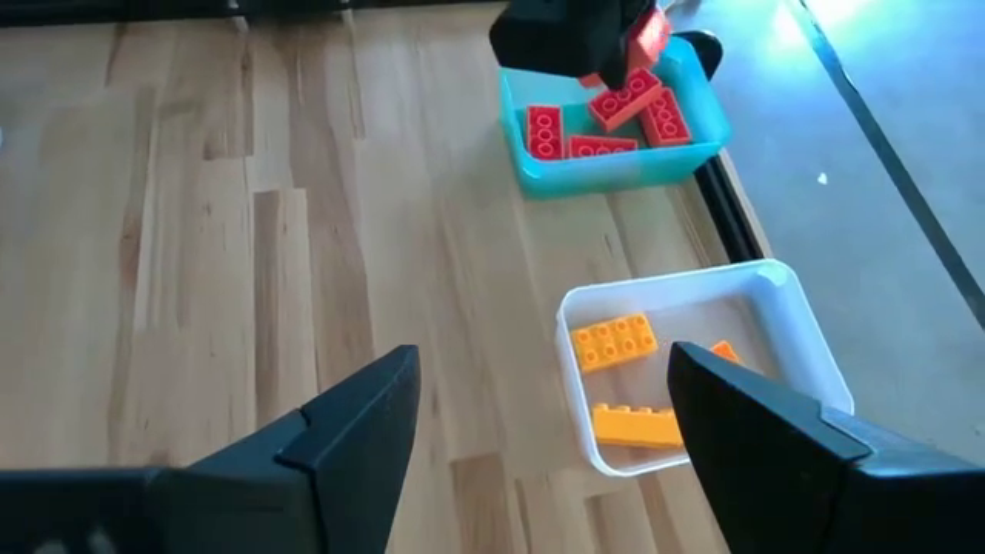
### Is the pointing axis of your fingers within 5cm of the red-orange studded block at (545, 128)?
Yes

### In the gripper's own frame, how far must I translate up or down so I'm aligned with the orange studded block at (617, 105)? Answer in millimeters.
Move the gripper 42mm up.

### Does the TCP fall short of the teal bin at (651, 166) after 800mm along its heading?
No

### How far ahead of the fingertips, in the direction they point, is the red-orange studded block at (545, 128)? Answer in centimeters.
I'd say 37.7cm.

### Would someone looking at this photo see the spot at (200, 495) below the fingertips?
Yes.

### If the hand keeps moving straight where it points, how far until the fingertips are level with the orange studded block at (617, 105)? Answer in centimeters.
Still 40.7cm.

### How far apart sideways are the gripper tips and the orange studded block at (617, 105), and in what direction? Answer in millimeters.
I'd say 98mm right.

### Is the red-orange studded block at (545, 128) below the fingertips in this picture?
No.

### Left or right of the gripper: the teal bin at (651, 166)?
Right, that's it.

